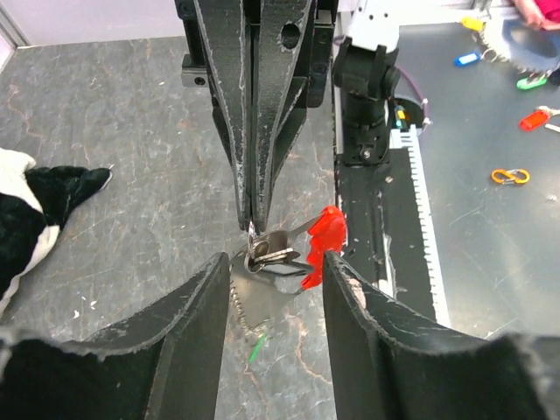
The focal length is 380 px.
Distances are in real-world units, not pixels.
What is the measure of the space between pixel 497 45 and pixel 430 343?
0.793 meters

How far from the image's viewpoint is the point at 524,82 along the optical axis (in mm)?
630

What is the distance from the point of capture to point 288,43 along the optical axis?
5.85 inches

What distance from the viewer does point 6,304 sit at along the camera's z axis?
49.3 cm

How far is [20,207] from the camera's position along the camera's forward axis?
0.488 m

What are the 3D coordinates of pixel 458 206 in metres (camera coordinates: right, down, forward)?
(0.251, -0.004, 0.529)

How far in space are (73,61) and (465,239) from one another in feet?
2.729

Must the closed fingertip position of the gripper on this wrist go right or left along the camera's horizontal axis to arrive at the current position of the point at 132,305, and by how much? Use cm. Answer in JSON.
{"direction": "left", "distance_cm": 19.5}

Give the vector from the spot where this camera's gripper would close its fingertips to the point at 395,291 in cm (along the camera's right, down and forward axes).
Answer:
(14.8, 8.4, 32.5)

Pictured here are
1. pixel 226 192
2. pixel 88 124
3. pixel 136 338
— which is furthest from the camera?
pixel 88 124

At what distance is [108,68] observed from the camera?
77.4cm

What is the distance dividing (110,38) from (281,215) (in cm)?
64.4

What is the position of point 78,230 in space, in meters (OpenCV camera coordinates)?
(-0.308, 0.031, 0.572)

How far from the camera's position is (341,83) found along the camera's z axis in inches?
21.12

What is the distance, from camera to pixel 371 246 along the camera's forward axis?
51.2cm

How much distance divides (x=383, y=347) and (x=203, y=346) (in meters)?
0.047

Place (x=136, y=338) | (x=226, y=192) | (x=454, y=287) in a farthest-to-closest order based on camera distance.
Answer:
(x=226, y=192) → (x=454, y=287) → (x=136, y=338)

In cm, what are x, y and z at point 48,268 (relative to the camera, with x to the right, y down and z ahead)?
(-33.6, 8.4, 54.4)

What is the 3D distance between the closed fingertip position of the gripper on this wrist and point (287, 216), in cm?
40.2

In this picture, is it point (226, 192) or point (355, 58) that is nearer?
point (355, 58)

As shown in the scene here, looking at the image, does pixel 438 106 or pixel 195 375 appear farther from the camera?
pixel 438 106

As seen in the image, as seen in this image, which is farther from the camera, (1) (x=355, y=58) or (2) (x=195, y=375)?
(1) (x=355, y=58)

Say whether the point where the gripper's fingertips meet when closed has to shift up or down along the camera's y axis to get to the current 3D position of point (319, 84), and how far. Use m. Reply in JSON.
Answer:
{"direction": "up", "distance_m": 0.084}

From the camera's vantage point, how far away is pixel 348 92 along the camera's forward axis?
55.6 centimetres

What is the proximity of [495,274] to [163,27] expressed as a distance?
0.805m

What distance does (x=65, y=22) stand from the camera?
2.754ft

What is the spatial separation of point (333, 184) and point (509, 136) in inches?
11.24
